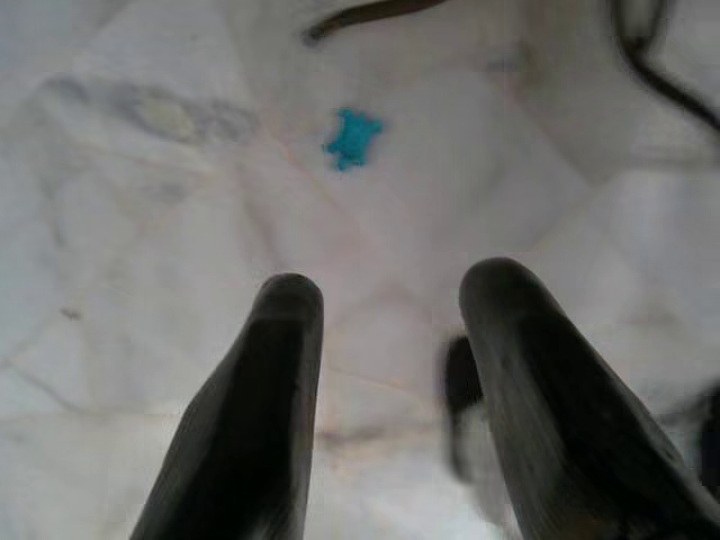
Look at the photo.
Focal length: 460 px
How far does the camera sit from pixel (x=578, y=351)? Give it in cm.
That's 7 centimeters.
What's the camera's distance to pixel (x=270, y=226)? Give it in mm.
679 millimeters, roughly.
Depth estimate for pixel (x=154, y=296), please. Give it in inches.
Close to 28 inches.
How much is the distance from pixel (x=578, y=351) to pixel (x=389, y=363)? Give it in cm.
About 59 centimeters.
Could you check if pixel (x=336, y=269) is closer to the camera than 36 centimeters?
no
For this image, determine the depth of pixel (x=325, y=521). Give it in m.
Close to 0.65 meters.
